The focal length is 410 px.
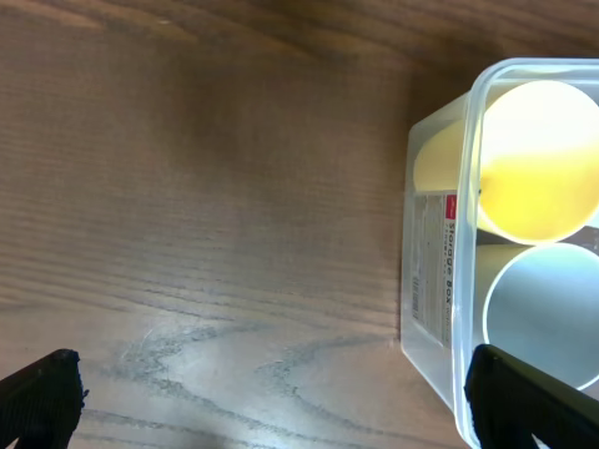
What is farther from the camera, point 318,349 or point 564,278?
point 318,349

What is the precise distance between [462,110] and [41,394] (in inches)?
8.18

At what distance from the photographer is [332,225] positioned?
0.279 m

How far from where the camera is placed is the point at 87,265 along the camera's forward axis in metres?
0.253

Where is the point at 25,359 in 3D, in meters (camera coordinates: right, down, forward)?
(-0.179, 0.089, 0.249)

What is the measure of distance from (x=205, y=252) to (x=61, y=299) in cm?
9.8

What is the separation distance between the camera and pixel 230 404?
10.82 inches

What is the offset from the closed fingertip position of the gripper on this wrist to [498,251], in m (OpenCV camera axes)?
(0.109, -0.020, 0.118)

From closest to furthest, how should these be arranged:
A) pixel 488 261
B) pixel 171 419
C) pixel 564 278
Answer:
pixel 488 261
pixel 564 278
pixel 171 419

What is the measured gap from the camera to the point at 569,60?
19.1cm

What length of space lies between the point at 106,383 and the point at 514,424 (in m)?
0.255

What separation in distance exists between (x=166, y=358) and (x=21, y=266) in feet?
0.365

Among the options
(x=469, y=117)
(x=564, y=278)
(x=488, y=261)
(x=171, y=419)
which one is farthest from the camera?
(x=171, y=419)

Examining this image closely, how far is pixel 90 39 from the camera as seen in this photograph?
24.4cm

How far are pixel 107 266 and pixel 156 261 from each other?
3.2 cm

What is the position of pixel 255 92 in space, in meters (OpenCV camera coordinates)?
(-0.029, -0.086, 0.264)

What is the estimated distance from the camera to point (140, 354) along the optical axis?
0.262m

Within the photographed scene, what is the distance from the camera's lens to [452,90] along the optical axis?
28.6cm

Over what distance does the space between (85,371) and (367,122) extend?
25.1cm

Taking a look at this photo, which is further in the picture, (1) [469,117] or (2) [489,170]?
(2) [489,170]

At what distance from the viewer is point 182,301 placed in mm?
265

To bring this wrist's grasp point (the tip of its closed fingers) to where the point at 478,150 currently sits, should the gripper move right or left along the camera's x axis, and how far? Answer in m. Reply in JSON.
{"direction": "right", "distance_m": 0.087}

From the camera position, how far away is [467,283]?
19.0 centimetres

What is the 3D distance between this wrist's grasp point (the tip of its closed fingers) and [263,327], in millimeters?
185

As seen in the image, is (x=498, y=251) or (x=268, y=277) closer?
(x=498, y=251)

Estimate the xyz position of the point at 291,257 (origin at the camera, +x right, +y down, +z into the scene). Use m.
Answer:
(-0.006, 0.022, 0.275)

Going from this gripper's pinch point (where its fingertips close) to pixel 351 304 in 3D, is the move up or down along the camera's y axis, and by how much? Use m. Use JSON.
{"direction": "down", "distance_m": 0.022}
